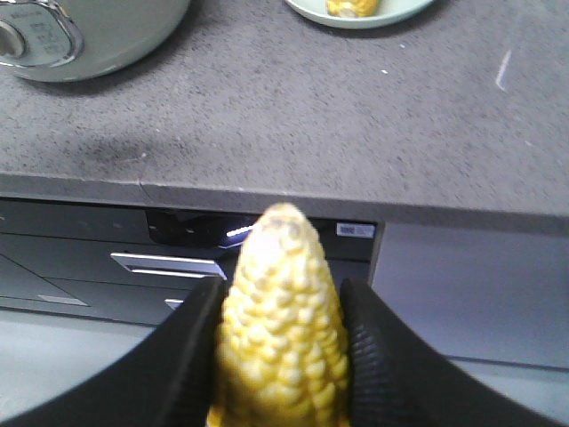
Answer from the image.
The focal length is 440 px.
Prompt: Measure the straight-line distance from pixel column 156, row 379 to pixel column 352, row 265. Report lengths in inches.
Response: The Euclidean distance from pixel column 156, row 379 to pixel column 352, row 265 measures 20.2 inches.

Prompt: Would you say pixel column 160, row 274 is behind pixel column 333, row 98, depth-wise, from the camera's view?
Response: yep

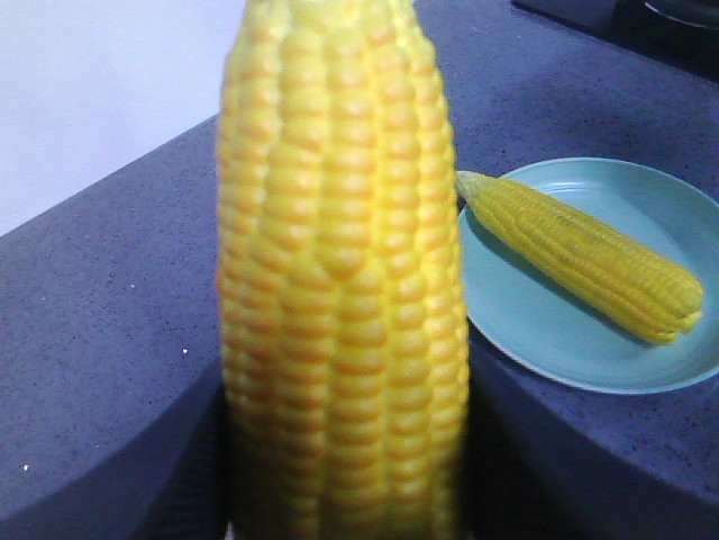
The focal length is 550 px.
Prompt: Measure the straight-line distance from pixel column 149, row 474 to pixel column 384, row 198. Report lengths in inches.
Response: The Euclidean distance from pixel column 149, row 474 to pixel column 384, row 198 measures 2.0 inches.

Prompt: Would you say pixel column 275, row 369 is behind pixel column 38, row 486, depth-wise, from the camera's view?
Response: nope

